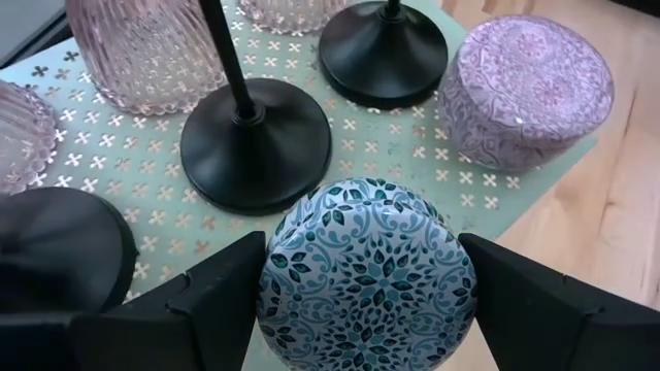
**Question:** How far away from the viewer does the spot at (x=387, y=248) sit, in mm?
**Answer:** about 84 mm

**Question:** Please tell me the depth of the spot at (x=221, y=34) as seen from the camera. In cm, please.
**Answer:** about 9.3 cm

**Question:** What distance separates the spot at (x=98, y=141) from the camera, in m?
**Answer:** about 0.156 m

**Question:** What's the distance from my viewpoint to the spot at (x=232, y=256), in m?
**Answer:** about 0.086 m

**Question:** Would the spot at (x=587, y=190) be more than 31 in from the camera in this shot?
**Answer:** no

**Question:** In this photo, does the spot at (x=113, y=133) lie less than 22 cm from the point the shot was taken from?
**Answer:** yes

